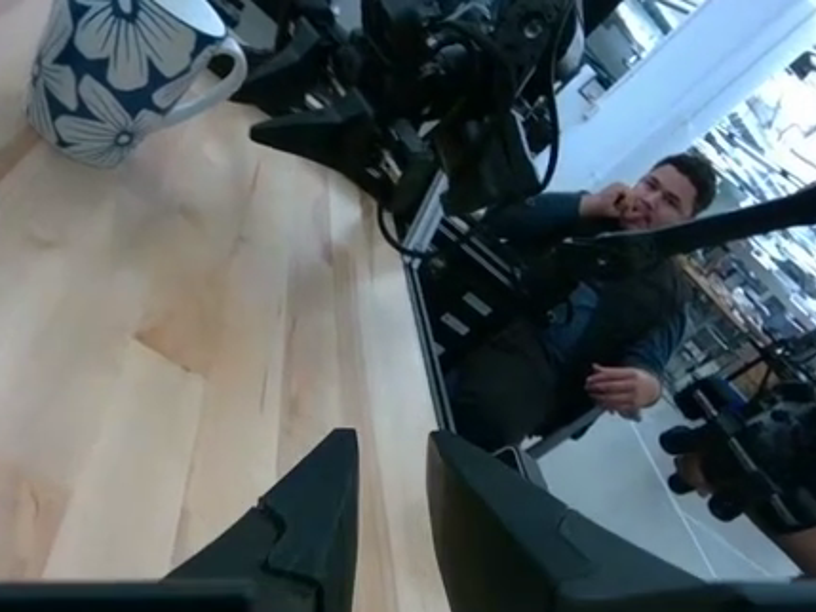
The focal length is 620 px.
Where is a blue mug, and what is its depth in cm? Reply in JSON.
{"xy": [128, 50], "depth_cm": 31.9}
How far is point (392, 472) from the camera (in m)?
0.389
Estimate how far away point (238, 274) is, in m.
0.415
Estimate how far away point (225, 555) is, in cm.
6.3
